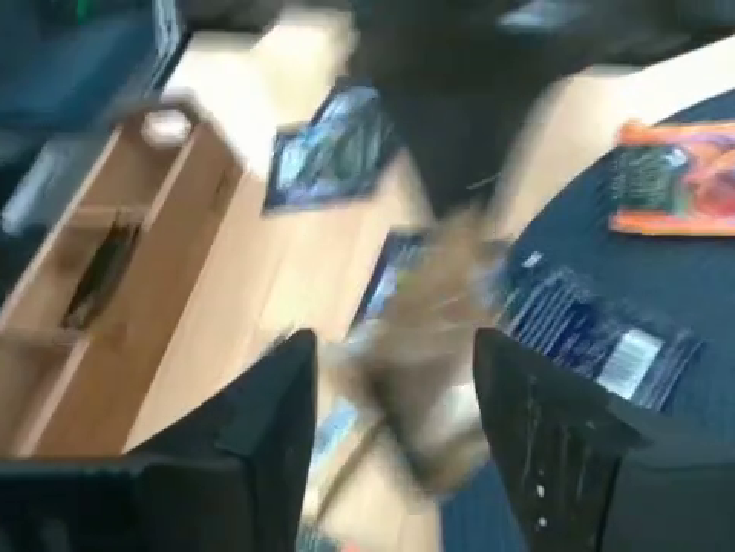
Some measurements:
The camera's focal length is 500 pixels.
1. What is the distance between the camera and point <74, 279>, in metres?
That's 0.296m.
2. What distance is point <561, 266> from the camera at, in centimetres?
Maybe 22.7cm.
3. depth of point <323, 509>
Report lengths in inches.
Somewhere near 7.9in.
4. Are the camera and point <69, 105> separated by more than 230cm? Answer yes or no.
No.
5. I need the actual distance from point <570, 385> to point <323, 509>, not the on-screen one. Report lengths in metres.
Best guess: 0.154m.
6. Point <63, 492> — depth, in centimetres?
It's roughly 3.3cm from the lens.
